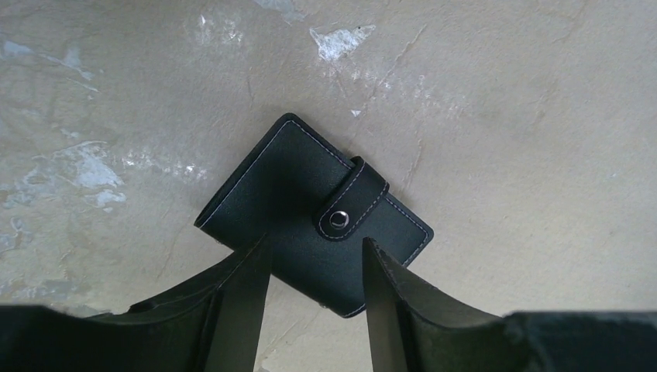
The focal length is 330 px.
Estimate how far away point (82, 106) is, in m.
0.153
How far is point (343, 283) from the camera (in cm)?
18.8
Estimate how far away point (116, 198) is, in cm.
17.0
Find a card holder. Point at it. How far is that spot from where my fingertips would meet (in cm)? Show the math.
Where the fingertips would meet: at (315, 243), depth ≈ 14.8 cm
Card holder: at (302, 195), depth ≈ 16.4 cm
Forward = object depth - fingertip depth = 16.4 - 14.8 = 1.6 cm
Right of the fingertips ≈ -0.7 cm
Down from the fingertips ≈ -2.1 cm
Total distance = √(forward² + right² + down²) = √(1.6² + (-0.7)² + (-2.1)²) = 2.7 cm
